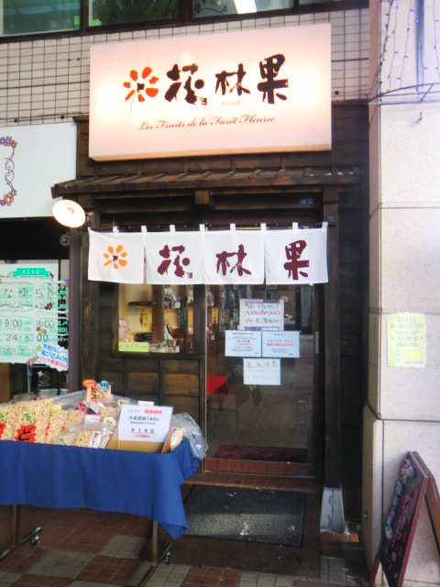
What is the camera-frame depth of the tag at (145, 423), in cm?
277.0
